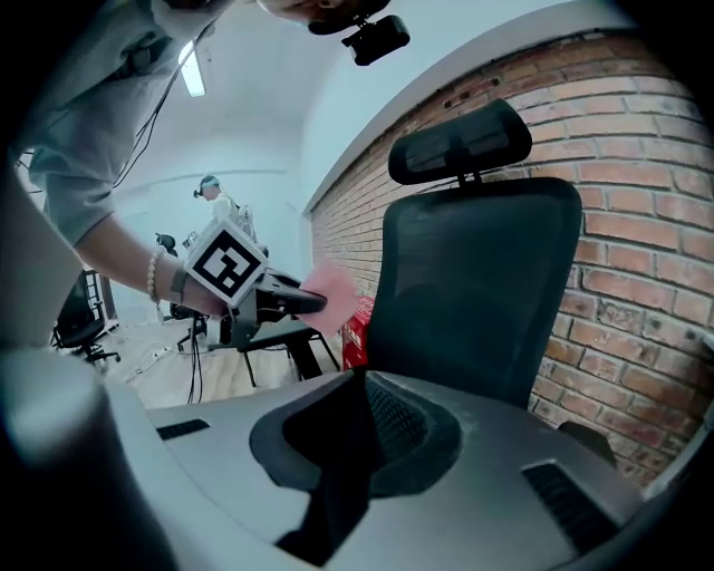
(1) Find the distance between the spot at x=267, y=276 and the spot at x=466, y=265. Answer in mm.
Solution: Around 395 millimetres.
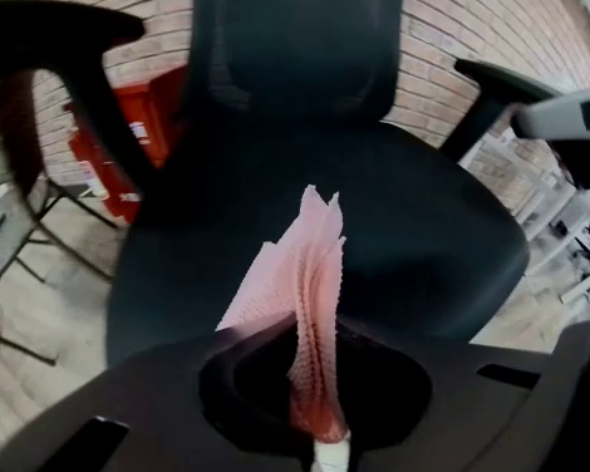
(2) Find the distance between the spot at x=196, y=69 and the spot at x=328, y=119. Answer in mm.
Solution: Around 301 millimetres.
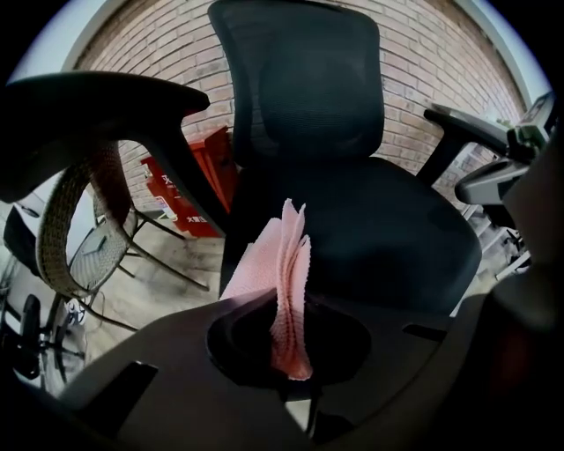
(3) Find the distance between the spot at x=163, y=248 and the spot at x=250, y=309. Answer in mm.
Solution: Around 1030 millimetres.
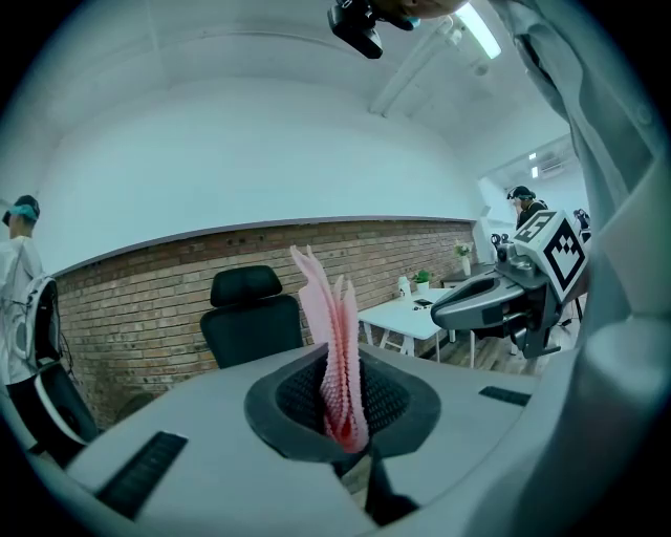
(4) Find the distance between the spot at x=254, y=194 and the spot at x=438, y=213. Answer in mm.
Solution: Around 1944 millimetres.
